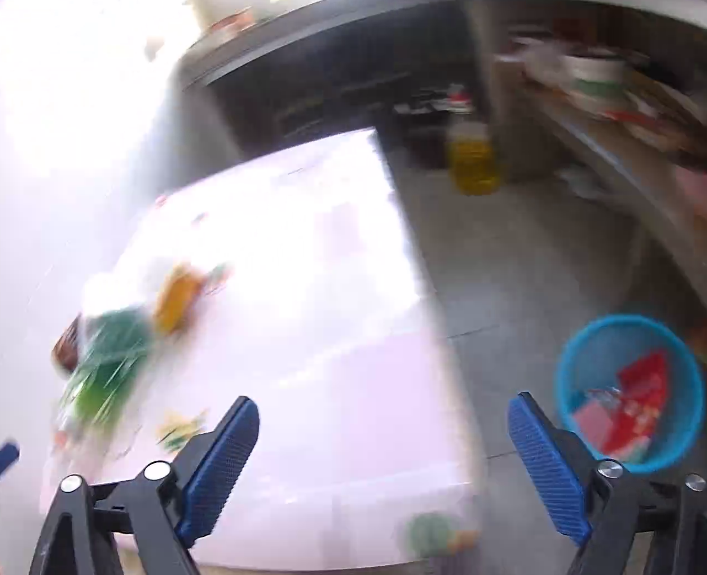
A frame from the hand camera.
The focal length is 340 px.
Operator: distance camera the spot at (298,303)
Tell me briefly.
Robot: 30.2 centimeters.
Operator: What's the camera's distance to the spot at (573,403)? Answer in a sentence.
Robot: The spot at (573,403) sits about 48.1 centimeters away.
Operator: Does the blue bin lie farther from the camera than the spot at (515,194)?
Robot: no
